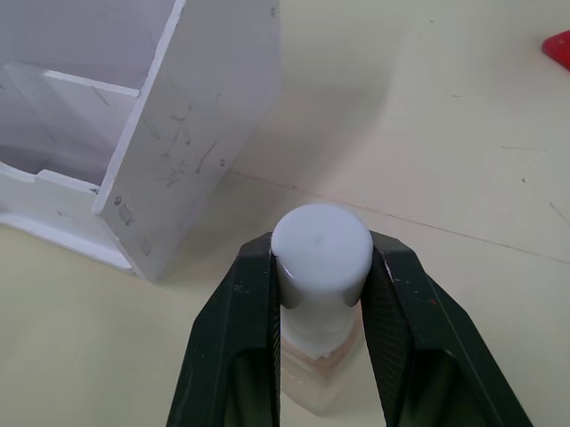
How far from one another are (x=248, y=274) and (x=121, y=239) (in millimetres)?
103

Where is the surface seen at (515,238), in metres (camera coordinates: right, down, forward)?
(0.135, 0.018, 0.203)

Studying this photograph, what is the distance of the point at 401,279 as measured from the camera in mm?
69

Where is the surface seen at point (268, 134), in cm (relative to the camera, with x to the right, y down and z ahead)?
(-1.2, -5.5, 26.0)

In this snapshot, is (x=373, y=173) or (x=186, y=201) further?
(x=373, y=173)

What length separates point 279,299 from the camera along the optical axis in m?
0.082

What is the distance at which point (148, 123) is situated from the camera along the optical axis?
14.4 centimetres

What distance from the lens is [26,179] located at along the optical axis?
156 mm

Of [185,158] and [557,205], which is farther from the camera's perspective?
[557,205]

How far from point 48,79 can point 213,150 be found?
0.091 metres

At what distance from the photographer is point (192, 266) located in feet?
0.642

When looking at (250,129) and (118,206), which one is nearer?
(118,206)

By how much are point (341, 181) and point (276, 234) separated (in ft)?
0.509

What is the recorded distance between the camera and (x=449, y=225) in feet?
0.689

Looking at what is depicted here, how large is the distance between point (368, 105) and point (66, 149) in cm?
22.1

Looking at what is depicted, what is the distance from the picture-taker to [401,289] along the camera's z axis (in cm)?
6.7

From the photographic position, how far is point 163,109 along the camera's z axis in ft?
0.493
